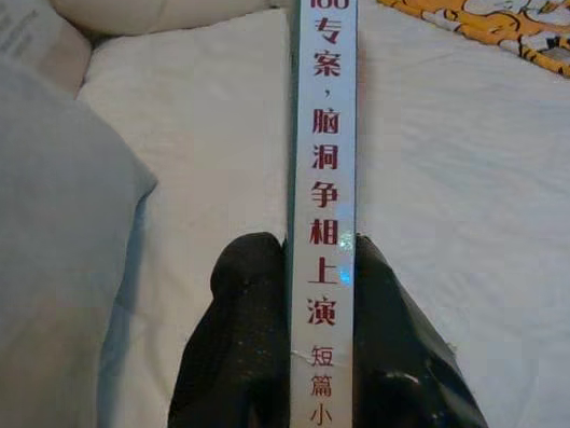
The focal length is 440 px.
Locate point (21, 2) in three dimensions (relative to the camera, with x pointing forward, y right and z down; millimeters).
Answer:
(735, -452, -362)

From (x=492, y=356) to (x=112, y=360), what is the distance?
10.81 inches

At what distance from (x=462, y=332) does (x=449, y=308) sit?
2.2 centimetres

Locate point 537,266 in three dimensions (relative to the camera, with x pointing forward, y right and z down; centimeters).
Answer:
(36.8, 20.8, 4.4)

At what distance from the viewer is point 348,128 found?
74 millimetres

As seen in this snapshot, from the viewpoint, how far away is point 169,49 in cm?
91.4

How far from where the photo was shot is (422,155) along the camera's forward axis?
1.687 feet

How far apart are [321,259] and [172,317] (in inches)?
12.10

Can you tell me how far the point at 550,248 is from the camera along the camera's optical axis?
0.384 m

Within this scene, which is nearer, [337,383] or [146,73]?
[337,383]

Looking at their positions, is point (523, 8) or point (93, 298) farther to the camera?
point (523, 8)

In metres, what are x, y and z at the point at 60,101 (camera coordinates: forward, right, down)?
(0.377, -0.196, -0.098)

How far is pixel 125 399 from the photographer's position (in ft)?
0.972

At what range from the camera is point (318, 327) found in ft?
0.217

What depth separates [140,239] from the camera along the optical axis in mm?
431

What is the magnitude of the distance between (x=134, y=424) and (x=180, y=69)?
67.5 centimetres

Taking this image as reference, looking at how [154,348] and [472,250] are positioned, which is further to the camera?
[472,250]

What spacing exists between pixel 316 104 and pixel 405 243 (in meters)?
0.345

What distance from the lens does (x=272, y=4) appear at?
1.110 meters

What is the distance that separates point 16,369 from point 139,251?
0.206 meters

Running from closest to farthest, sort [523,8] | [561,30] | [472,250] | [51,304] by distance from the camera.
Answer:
[51,304] → [472,250] → [561,30] → [523,8]

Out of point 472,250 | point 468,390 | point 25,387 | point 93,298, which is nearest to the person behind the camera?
point 468,390

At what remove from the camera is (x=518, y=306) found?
0.338 meters
